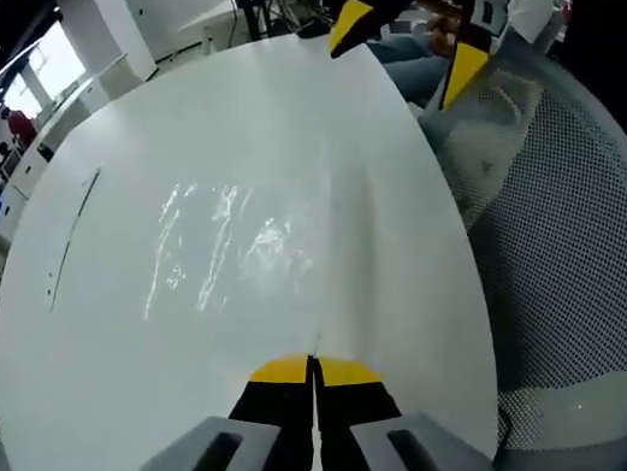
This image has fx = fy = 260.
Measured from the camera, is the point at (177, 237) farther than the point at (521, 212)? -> yes
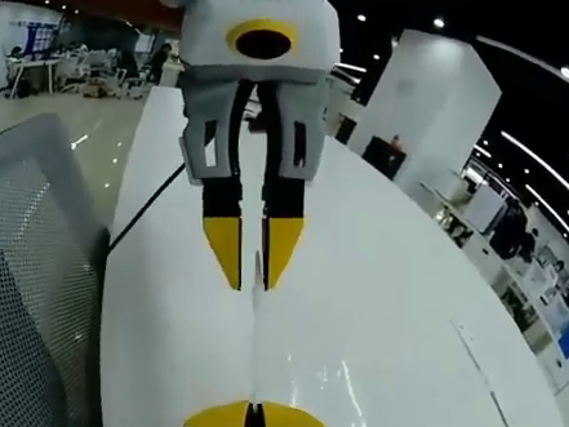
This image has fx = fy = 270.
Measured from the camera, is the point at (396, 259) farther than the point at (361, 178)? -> no
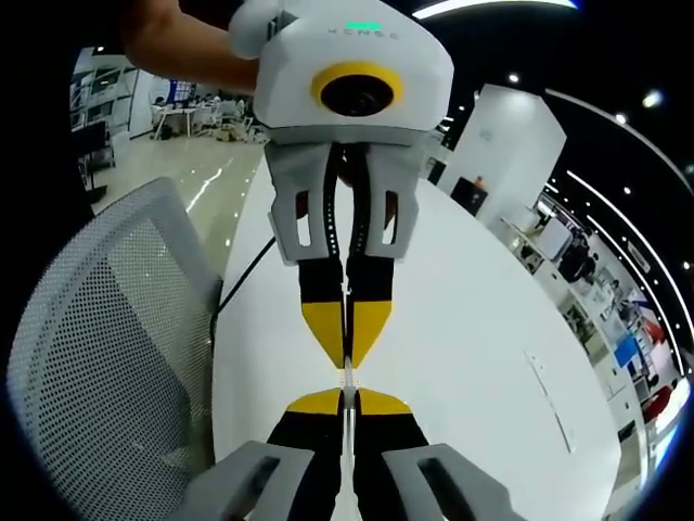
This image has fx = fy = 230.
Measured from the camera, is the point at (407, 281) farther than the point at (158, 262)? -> yes
